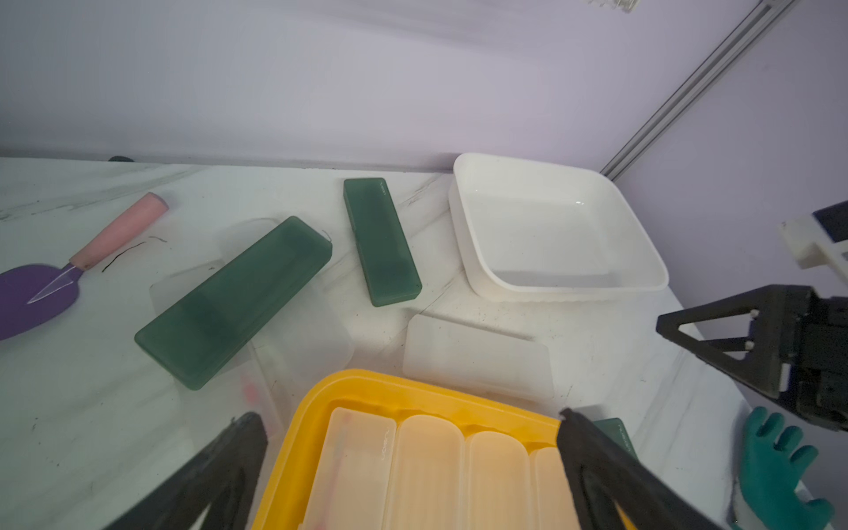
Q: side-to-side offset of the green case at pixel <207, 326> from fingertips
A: 20.2 cm to the left.
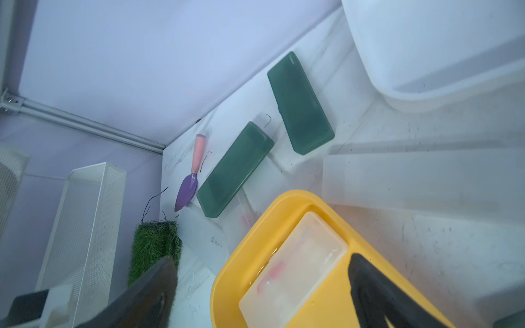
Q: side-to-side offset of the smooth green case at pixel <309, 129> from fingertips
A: 8.2 cm to the right.
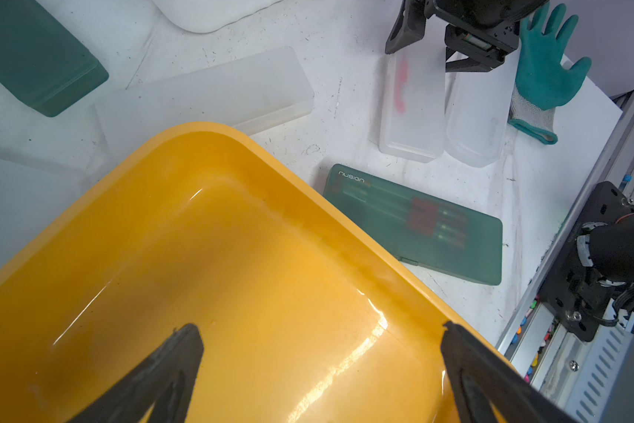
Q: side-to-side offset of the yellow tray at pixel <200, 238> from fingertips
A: 11.7 cm to the left.
